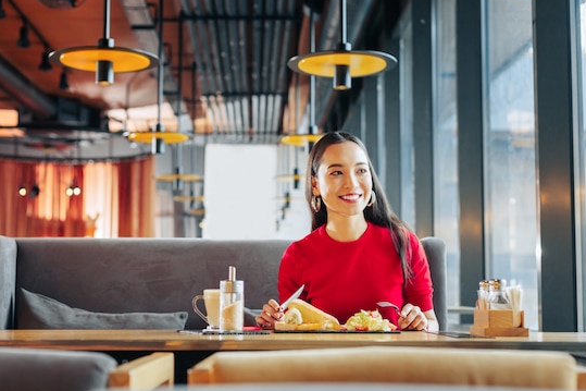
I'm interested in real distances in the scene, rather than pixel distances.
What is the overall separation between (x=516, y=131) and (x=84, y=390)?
11.1 ft

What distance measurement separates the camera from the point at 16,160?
18.0 metres

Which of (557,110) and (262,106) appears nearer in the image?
(557,110)

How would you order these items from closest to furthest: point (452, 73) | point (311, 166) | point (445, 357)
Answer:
point (445, 357) → point (311, 166) → point (452, 73)

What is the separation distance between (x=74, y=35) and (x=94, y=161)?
8.36 metres

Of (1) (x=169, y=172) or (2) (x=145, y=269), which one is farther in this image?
(1) (x=169, y=172)

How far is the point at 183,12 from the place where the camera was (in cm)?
781

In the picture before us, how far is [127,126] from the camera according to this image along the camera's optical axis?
635 inches

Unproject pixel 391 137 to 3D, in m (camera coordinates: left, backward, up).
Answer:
(-0.91, -7.17, 0.53)

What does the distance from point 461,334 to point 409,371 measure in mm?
1050

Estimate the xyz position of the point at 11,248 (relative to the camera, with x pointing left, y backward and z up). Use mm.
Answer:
(1184, -3251, -224)

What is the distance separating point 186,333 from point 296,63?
6.81ft

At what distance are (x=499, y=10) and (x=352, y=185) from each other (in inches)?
96.0

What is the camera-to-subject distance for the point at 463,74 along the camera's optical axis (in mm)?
4774

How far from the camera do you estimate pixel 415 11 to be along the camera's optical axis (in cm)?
601

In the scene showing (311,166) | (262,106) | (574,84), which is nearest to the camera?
(311,166)

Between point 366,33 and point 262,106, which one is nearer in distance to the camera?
point 366,33

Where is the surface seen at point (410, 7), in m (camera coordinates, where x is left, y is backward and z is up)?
(-0.95, -6.28, 1.52)

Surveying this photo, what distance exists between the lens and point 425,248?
3.21m

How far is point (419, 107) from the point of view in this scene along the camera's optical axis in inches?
238

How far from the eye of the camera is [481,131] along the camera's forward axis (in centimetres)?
466

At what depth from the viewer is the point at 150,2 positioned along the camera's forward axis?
29.1 feet

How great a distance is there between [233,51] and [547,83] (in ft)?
20.5
